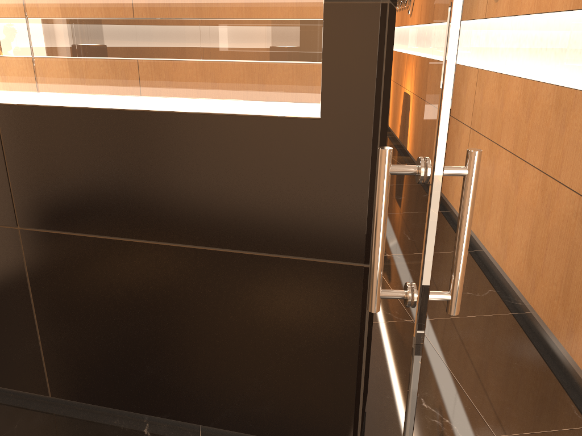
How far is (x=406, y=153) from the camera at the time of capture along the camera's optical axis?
1023 millimetres

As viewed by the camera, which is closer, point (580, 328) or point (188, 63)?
point (188, 63)

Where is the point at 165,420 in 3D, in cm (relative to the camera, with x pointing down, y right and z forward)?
(95, -59, 237)

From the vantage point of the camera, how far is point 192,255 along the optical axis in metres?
1.98

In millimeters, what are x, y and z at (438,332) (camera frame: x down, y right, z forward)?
(706, 904, 3091)

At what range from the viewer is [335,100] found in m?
1.65

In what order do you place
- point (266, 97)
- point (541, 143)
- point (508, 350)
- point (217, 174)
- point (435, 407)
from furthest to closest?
point (541, 143), point (508, 350), point (435, 407), point (217, 174), point (266, 97)

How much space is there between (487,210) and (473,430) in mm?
2148

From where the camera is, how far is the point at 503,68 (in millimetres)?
3799

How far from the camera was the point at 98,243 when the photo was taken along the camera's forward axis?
207cm

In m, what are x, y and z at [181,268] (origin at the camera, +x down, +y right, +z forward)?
(0.20, -0.44, 2.01)

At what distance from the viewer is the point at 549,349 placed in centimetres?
294

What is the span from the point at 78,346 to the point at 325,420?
45.4 inches

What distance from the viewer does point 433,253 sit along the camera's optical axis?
851 mm

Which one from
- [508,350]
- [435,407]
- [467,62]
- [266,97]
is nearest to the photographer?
[266,97]

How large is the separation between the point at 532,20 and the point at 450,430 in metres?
2.63

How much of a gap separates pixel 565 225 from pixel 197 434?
222 centimetres

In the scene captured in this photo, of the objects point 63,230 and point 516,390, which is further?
point 516,390

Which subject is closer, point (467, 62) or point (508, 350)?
point (508, 350)

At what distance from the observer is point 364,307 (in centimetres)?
176

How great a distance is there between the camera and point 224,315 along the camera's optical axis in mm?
2037

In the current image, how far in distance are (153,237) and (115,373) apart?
74 cm

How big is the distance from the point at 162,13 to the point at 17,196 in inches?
39.3
